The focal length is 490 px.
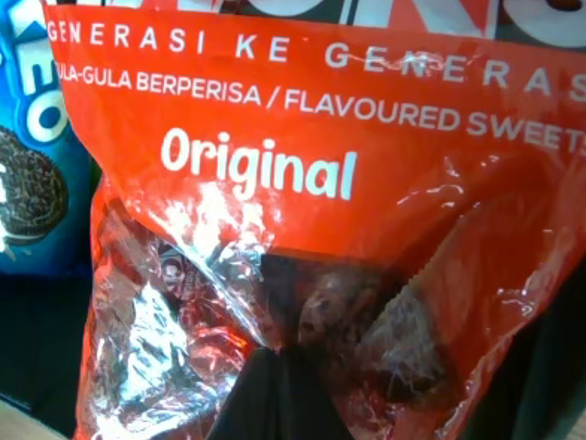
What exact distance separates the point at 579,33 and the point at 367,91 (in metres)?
0.034

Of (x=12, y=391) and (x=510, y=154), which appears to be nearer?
(x=510, y=154)

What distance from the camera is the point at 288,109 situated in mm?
85

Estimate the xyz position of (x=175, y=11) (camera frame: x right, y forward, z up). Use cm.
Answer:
(-2.2, 8.7, 3.9)

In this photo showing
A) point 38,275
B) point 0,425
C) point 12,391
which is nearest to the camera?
point 12,391

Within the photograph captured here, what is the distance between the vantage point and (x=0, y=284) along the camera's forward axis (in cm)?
17.6

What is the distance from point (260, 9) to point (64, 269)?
0.140 meters

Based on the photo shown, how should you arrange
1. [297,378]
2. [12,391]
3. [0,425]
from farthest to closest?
[0,425] → [12,391] → [297,378]

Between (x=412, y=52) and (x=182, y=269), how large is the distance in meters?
0.059

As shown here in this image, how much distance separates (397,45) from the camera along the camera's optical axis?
81 millimetres

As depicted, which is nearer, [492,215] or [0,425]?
[492,215]

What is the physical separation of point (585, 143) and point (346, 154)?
1.51 inches

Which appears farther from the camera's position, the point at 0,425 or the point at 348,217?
the point at 0,425

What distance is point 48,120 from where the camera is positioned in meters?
0.152

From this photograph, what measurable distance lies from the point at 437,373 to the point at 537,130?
46 mm

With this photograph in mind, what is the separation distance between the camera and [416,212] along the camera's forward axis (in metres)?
0.085

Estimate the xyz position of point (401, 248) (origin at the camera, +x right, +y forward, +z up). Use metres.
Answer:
(0.019, 0.087, -0.005)

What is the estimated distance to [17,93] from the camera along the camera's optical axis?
5.73 inches

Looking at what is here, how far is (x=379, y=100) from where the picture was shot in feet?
0.269

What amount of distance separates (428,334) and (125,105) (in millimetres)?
72

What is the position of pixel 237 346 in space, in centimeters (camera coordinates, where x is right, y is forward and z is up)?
(-1.1, 9.5, -2.5)

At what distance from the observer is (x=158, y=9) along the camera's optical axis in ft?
0.289

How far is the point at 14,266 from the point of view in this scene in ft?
0.571
